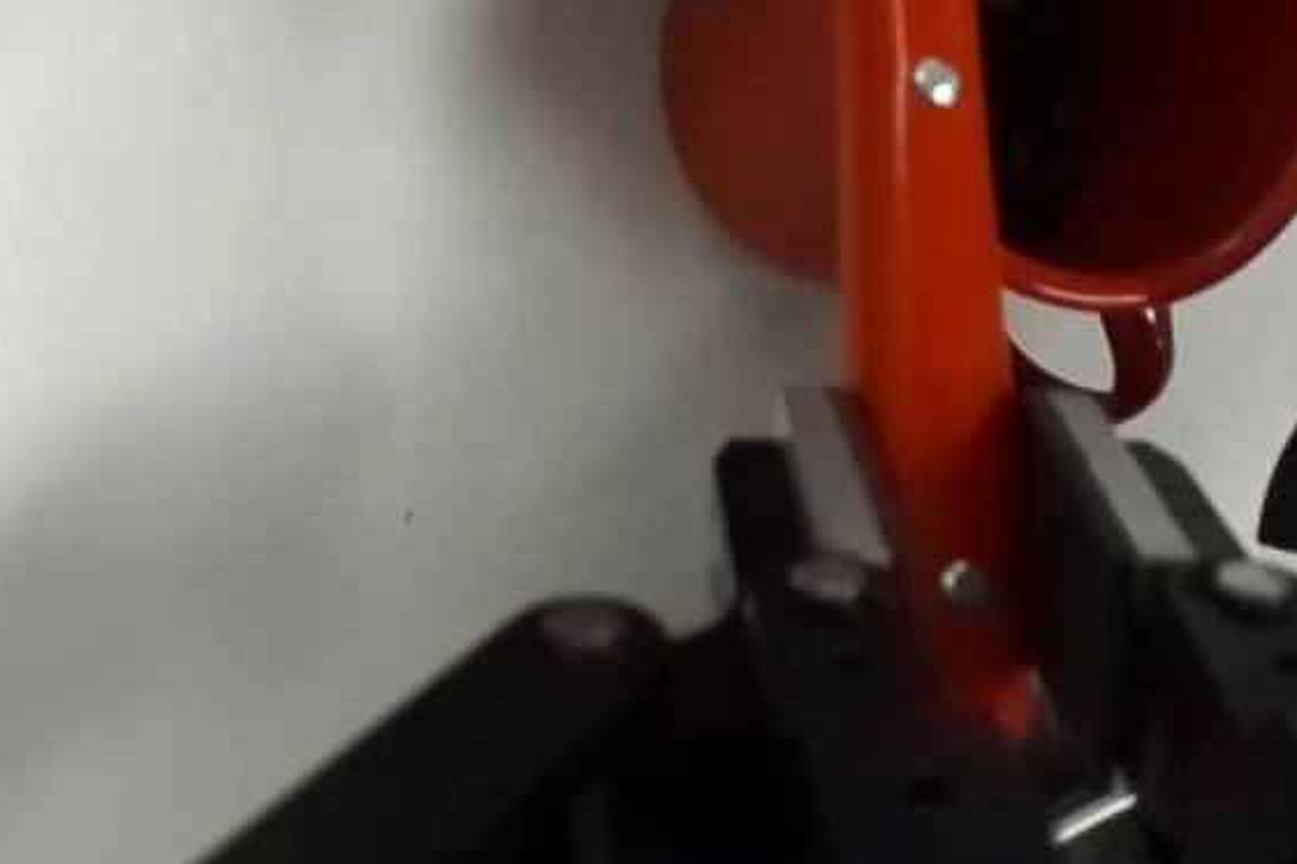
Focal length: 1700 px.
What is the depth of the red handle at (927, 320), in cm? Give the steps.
Real span: about 1.6 cm
Endpoints: (843, 329), (1002, 313)
Span in pixels = sqrt((1002 - 843)^2 + (329 - 313)^2) = 160 px
Distance = focal length * real span / span in pixels = 1700 * 1.6 / 160 = 17.0 cm
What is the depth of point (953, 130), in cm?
17.5
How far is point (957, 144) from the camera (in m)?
0.174
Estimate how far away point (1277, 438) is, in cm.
36.0
